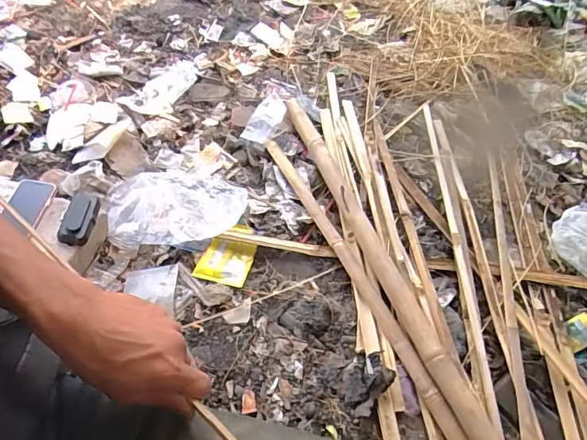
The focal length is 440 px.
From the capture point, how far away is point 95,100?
1115 millimetres

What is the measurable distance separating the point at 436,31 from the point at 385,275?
0.916 m

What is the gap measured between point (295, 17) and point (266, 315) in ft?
3.329

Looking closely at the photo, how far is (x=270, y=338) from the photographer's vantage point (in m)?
0.800

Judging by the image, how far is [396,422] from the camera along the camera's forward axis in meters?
0.699

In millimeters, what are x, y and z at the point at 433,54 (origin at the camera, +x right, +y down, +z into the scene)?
(411, -489, 1301)

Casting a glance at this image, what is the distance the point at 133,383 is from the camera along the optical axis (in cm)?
35.8

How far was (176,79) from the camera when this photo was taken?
1162 mm

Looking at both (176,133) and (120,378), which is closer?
(120,378)

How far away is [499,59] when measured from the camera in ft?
4.318

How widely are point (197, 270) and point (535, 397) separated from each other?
2.141 ft

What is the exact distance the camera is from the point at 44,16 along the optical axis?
1270 millimetres

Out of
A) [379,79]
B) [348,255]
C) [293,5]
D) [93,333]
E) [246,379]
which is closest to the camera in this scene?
[93,333]

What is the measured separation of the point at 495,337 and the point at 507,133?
0.596 meters

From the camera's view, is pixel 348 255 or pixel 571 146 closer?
pixel 348 255

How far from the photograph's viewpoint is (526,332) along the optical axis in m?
0.824

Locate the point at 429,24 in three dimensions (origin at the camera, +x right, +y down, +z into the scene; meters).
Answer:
(0.431, -0.624, 1.405)

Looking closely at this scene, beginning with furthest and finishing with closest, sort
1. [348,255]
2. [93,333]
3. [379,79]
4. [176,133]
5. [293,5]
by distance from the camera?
1. [293,5]
2. [379,79]
3. [176,133]
4. [348,255]
5. [93,333]

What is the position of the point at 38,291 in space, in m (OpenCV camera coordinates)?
(-0.205, 0.057, 0.355)

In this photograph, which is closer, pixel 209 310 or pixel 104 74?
pixel 209 310

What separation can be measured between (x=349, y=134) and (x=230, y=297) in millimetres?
502

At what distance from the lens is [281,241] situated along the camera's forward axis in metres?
0.910

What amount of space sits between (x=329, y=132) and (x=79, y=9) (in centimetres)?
84.3
